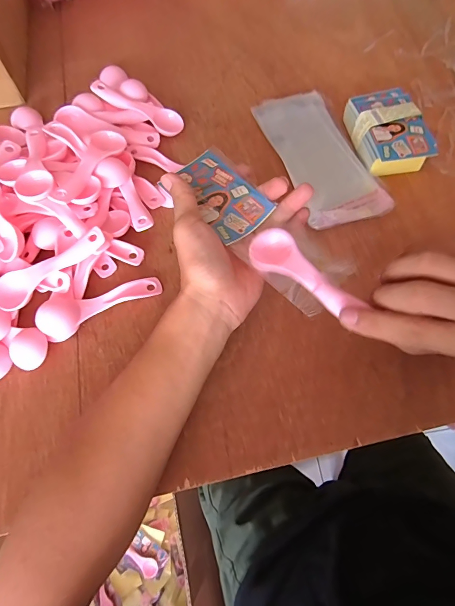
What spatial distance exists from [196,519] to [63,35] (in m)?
0.864

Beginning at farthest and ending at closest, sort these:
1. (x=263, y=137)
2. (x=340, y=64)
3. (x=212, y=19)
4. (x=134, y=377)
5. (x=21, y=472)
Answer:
(x=212, y=19), (x=340, y=64), (x=263, y=137), (x=21, y=472), (x=134, y=377)

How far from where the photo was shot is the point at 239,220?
12.19 inches

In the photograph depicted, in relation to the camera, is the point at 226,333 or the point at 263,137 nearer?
the point at 226,333

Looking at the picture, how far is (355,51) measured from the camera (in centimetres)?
50.6

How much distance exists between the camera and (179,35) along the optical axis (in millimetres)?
543

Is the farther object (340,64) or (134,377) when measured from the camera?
(340,64)

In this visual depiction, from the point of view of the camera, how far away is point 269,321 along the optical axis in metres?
0.336

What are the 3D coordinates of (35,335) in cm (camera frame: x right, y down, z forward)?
(-17.1, 2.9, 31.3)

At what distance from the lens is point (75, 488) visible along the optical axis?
0.725ft

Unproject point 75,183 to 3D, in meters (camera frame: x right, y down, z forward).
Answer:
(-0.153, -0.121, 0.355)

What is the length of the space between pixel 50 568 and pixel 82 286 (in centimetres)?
22.3

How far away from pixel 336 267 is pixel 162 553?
86.4cm

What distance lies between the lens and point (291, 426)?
0.969ft

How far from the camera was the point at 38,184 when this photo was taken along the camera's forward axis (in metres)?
0.350

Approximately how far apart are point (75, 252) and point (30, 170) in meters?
0.113

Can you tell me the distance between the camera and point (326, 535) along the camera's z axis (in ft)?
1.373

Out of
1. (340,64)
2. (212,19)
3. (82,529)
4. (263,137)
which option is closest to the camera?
(82,529)

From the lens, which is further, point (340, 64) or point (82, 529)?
point (340, 64)

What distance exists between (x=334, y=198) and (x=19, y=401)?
0.369m

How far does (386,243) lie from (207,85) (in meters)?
0.327

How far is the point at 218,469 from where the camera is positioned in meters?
0.284

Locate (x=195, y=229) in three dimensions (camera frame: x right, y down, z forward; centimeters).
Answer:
(-2.4, -5.6, 26.9)
